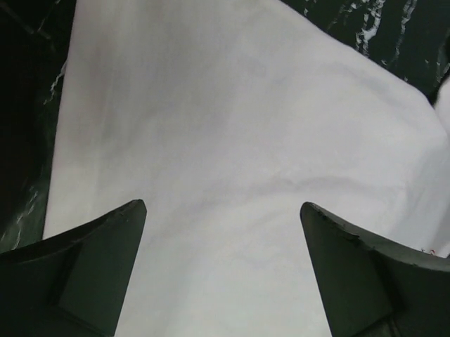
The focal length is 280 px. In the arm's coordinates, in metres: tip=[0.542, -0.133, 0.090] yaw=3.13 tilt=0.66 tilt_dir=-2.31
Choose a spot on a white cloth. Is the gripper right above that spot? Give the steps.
White cloth: at (222, 112)
Spot straight below the gripper: (179, 163)
Offset right in the image ≈ 0.035 m
Offset up in the image ≈ 0.036 m
Image right, in the arm's axes = (cos(yaw), sin(yaw)) = (cos(3.13), sin(3.13)) = (-1.000, 0.012)
Image up, in the arm's axes = (-sin(yaw), cos(yaw)) = (-0.012, -1.000)
Move = offset right × image right + offset up × image up = 0.035 × (-1.000, 0.012) + 0.036 × (-0.012, -1.000) = (-0.035, -0.036) m
Goal = tip + move = (0.542, -0.133) + (-0.035, -0.036) = (0.507, -0.169) m
Length of the move = √((-0.035)² + (-0.036)²) = 0.050 m
Lined up (within 0.02 m)? 0.050 ≥ 0.02, so no
